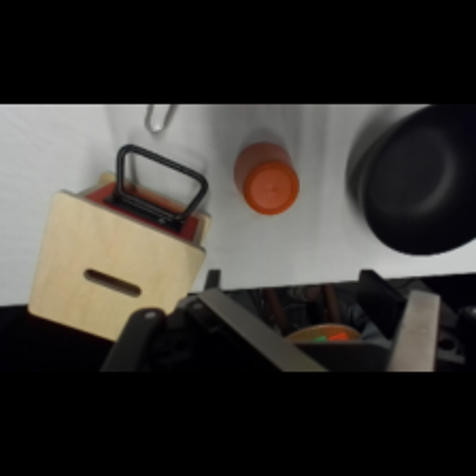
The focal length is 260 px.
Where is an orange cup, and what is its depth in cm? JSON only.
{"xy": [264, 175], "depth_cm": 26.2}
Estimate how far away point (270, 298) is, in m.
1.001
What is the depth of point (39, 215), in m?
0.359
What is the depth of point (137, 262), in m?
0.269
